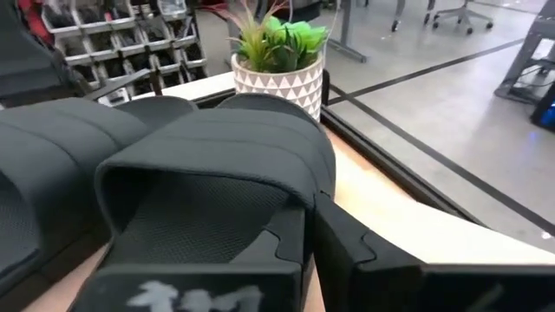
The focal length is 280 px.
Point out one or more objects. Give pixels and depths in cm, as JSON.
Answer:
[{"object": "plant", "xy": [279, 56], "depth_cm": 35.9}]

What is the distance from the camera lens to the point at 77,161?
130mm

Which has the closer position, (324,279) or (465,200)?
(324,279)

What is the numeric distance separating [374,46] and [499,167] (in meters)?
1.916

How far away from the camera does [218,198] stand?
131mm

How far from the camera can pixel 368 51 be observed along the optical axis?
2910mm

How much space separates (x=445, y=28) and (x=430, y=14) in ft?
1.401

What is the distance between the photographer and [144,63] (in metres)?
1.881

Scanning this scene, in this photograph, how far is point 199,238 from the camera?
0.121m

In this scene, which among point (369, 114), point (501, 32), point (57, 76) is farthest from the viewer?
point (501, 32)

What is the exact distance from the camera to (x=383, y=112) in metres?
2.054

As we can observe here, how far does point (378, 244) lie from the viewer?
0.065 m

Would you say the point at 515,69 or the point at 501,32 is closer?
the point at 515,69

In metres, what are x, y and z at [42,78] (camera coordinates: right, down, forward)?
(-0.280, -0.094, 0.329)

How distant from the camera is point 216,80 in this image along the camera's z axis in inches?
24.91

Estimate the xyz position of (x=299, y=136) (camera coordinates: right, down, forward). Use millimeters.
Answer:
(10, -9, 128)

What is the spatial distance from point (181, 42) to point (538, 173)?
2.305 meters

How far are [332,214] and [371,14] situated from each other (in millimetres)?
4492
